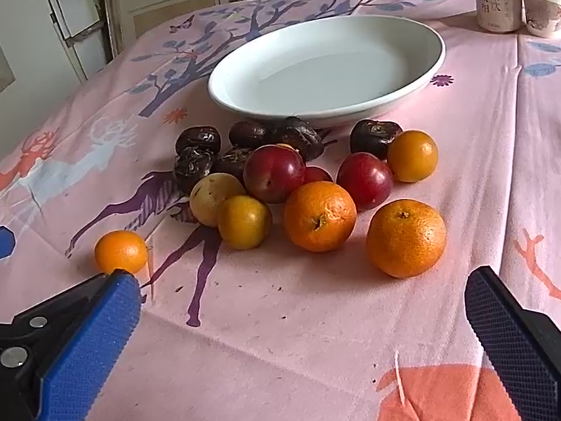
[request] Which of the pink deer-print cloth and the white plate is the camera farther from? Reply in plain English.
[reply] That's the white plate.
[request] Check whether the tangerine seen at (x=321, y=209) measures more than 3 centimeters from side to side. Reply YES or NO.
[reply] YES
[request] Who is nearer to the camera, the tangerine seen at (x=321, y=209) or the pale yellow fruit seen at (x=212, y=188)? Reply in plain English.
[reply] The tangerine is the nearer one.
